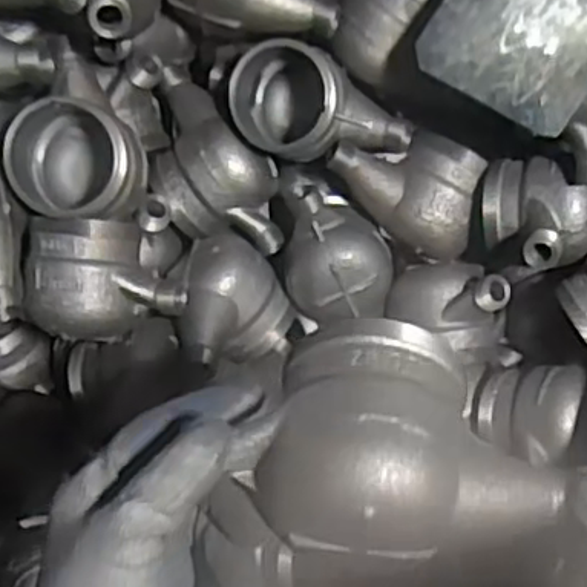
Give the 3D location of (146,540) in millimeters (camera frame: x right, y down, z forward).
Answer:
(-50, 84, 306)

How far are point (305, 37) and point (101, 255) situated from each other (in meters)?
0.211

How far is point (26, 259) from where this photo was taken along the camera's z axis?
63.7cm

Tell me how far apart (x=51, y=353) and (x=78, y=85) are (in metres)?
0.220

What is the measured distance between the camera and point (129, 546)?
0.992 ft

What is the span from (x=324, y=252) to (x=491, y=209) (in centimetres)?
12.5

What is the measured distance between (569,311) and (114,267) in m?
0.316

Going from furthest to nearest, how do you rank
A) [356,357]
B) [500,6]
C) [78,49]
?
[78,49] → [500,6] → [356,357]

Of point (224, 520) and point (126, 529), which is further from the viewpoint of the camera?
point (224, 520)

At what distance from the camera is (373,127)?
67.4 centimetres

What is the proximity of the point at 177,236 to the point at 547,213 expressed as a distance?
0.932 feet

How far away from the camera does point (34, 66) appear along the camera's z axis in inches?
23.19

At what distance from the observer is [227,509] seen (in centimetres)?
35.1

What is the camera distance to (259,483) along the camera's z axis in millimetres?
348

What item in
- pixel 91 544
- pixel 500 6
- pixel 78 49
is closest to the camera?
pixel 91 544

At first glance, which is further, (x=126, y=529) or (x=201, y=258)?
(x=201, y=258)

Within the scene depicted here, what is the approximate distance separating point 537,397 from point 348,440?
33.5 centimetres

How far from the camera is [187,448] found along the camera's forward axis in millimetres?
323

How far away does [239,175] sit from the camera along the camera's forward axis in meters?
0.692

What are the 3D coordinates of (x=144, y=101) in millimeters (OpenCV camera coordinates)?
(-109, -141, 702)

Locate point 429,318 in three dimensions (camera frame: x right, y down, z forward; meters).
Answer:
(0.102, 0.018, 0.668)

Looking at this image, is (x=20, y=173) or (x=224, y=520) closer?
(x=224, y=520)

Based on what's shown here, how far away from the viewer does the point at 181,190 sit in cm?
69.5
